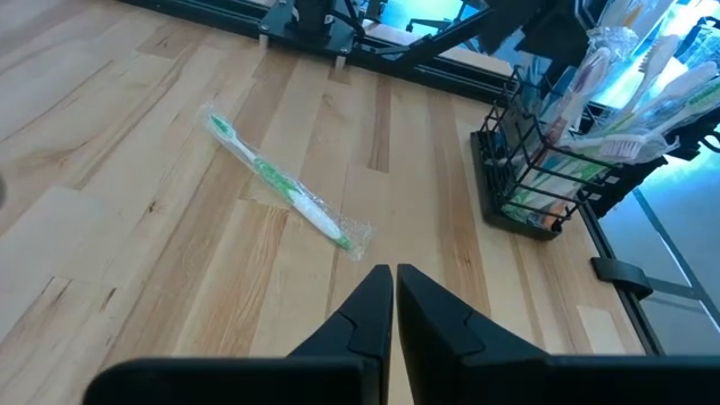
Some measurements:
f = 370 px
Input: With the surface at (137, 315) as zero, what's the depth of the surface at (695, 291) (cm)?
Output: 142.7 centimetres
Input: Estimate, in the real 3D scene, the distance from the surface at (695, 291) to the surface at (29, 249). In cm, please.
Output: 228.7 centimetres
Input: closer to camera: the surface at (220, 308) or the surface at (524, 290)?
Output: the surface at (220, 308)
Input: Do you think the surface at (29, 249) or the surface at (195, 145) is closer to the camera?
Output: the surface at (29, 249)
